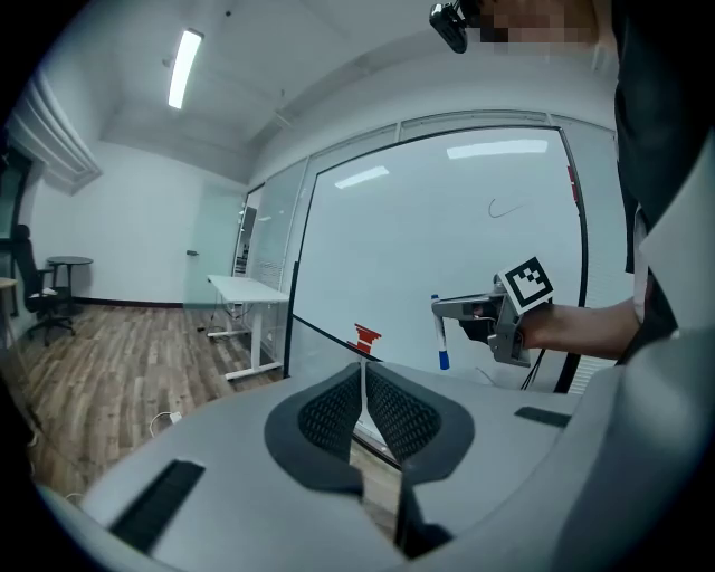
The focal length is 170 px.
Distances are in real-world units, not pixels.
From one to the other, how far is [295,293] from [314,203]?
1.785 feet

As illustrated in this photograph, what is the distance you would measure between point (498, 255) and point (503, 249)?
0.021m

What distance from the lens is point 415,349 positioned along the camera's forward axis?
0.517m

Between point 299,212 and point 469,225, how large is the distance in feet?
5.284

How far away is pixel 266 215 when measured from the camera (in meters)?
2.062

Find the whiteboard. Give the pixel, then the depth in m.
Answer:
[447, 245], 0.478 m

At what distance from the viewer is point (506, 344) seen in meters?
0.198

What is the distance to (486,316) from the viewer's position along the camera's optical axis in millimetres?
220

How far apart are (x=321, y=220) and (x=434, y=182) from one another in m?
0.593

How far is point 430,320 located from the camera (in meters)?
0.496

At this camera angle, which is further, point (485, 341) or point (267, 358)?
point (267, 358)

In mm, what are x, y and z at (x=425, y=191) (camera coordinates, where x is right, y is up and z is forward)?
(227, 323, 529)

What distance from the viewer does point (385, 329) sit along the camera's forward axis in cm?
59.0

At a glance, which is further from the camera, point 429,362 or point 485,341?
point 429,362

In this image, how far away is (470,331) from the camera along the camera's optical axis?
0.900 feet

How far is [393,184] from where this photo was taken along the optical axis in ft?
1.991

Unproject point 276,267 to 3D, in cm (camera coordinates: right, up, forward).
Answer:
(-94.2, 17.9, 177.7)

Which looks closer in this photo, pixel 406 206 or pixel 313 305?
pixel 406 206
